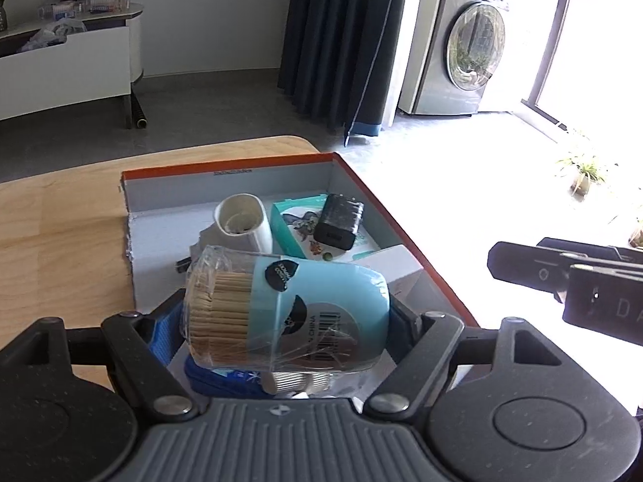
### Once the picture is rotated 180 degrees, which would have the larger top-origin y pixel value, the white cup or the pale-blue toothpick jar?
the white cup

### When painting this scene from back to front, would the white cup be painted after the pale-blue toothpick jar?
no

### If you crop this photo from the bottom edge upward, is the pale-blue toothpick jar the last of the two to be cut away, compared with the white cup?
no

